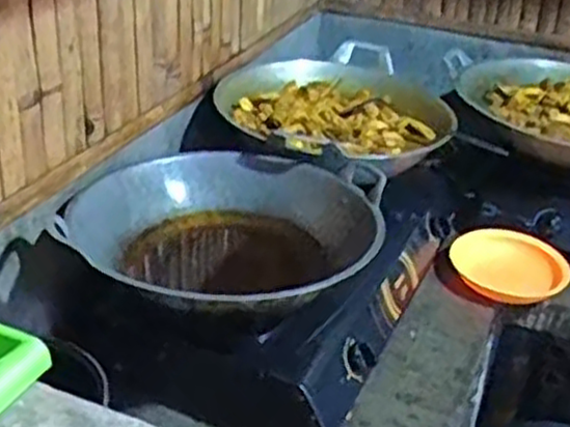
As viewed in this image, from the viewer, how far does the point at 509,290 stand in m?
1.408

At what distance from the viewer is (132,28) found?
1213 millimetres

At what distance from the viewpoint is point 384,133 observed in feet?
4.852

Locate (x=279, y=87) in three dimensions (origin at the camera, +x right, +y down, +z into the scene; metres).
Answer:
(-0.010, -0.249, 1.564)

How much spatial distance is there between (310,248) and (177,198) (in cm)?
22.1

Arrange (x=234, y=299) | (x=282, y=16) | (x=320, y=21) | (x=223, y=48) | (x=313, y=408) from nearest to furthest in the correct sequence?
(x=234, y=299) < (x=313, y=408) < (x=223, y=48) < (x=282, y=16) < (x=320, y=21)

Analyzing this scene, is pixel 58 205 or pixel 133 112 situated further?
pixel 133 112

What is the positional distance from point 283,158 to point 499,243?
45.8 centimetres

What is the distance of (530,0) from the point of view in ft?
5.994

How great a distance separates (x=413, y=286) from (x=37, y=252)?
0.624m

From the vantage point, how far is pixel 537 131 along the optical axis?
1.593m

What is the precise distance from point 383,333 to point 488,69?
87.8cm

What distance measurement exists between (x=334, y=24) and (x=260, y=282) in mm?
940

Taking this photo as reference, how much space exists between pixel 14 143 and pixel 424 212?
0.768m

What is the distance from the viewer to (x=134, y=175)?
122.4 cm

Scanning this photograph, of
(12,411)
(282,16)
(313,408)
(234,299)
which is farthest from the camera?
(282,16)

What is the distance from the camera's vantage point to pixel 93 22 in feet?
3.660

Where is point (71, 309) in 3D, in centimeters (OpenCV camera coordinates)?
(-30.1, 13.5, 111.8)

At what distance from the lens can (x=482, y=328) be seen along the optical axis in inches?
58.54

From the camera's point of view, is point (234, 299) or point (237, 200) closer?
point (234, 299)

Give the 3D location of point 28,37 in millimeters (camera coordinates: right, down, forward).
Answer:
(-324, -222, 1006)

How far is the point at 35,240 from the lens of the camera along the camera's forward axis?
1082 mm

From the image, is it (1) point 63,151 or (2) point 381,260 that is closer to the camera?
(1) point 63,151
